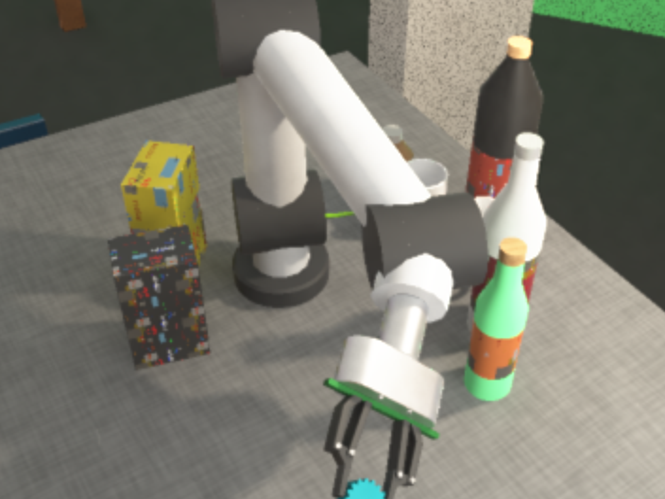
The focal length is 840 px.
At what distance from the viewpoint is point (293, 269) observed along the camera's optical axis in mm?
1138

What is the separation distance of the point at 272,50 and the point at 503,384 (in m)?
0.476

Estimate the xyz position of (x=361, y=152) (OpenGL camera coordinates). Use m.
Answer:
(0.031, 0.101, -0.872)

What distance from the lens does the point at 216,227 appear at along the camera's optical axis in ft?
4.156

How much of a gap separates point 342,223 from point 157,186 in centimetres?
31.9

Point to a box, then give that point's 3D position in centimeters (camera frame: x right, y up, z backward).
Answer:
(159, 295), at (-19.7, -5.3, -99.8)

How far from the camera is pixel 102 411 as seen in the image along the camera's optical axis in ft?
3.363

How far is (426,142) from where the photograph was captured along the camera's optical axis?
143.2 centimetres

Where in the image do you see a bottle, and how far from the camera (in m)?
[497,326], 0.938 m

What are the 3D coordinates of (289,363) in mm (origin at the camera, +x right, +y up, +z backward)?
(-53, -144, -1075)

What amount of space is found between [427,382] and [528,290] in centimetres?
30.2

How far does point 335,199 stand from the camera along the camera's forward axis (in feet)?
4.321

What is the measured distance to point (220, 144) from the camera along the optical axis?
142.1 cm

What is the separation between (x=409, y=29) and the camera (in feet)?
7.583

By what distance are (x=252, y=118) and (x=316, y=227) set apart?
6.54 inches

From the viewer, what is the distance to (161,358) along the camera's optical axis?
3.501ft
